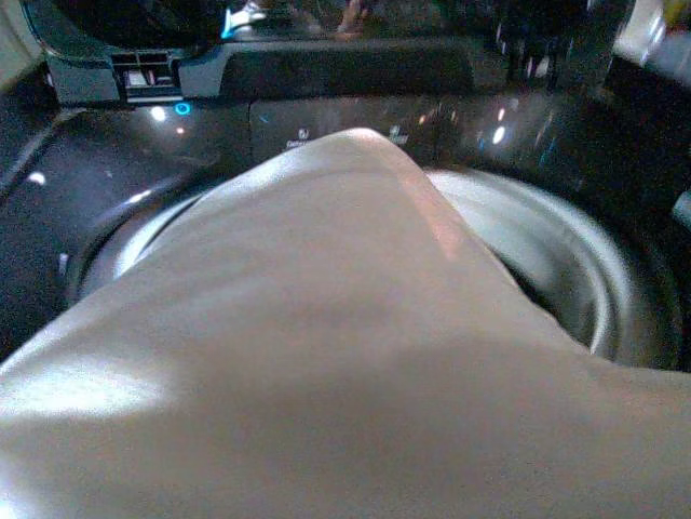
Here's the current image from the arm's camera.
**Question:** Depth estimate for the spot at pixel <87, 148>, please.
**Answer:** 38.5 cm

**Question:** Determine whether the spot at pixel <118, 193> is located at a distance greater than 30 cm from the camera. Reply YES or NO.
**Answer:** YES

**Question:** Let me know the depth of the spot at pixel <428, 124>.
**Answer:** 43.9 cm

